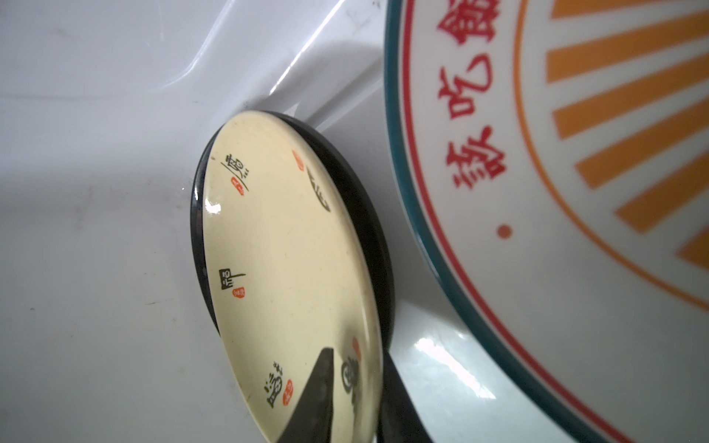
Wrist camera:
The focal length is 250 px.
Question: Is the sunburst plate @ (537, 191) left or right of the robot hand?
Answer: Right!

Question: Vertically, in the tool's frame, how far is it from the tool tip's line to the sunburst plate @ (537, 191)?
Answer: Offset is 66 millimetres up.

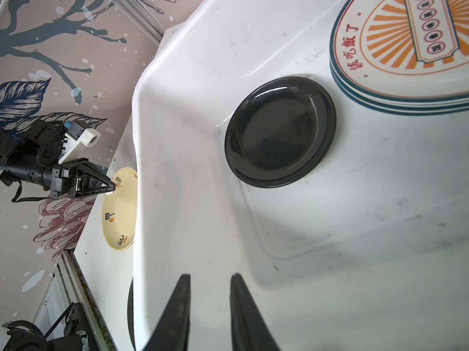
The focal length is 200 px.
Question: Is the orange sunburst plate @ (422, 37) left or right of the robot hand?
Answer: Right!

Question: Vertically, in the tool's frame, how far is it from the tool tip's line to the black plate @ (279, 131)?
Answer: Offset is 5 millimetres up.

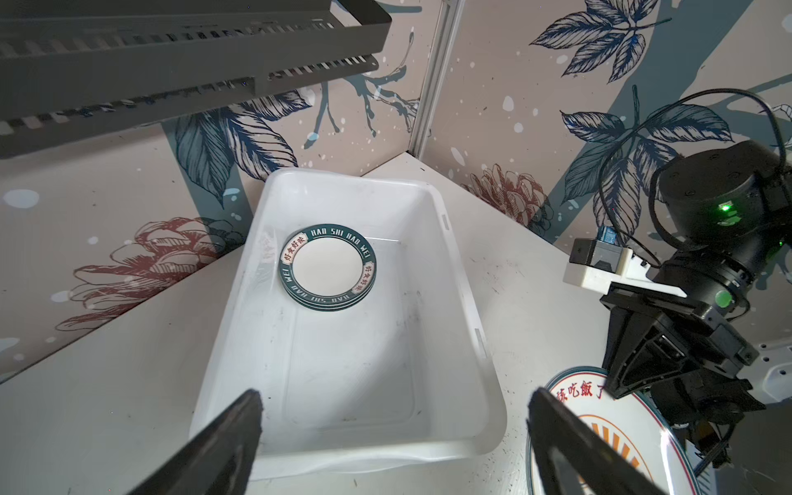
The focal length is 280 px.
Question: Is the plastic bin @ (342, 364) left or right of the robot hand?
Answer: Left!

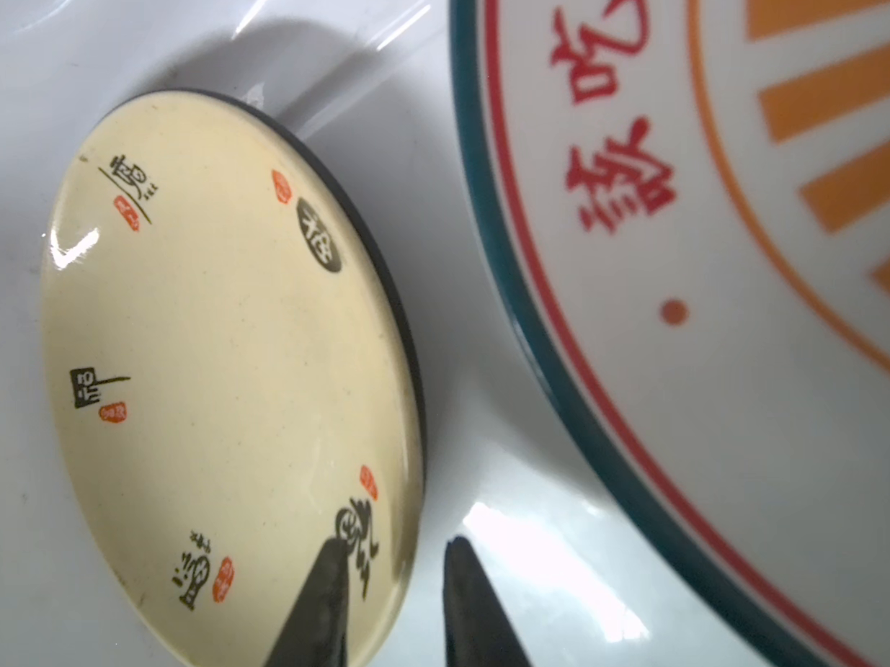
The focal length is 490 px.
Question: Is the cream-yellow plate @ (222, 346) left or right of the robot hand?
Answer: Left!

